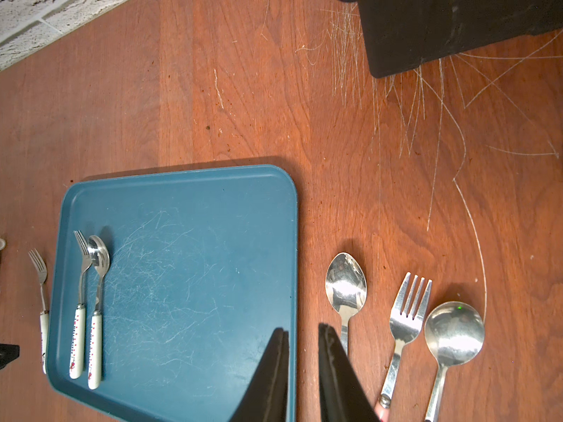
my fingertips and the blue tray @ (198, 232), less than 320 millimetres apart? Yes.
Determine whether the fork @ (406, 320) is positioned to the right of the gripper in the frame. Yes.
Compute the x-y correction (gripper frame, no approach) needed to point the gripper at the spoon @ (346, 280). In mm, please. 31 millimetres to the right; 50 millimetres down.
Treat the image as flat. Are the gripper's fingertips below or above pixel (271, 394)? Above.
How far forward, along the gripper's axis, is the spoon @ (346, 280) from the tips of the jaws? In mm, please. 89 millimetres.
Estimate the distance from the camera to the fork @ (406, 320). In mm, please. 187 millimetres.
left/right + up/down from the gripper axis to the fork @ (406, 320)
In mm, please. 77 millimetres to the right; 70 millimetres down.
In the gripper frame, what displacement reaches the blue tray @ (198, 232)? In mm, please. 126 millimetres to the left; 54 millimetres down; 165 millimetres forward.
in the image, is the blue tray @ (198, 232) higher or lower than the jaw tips Higher.
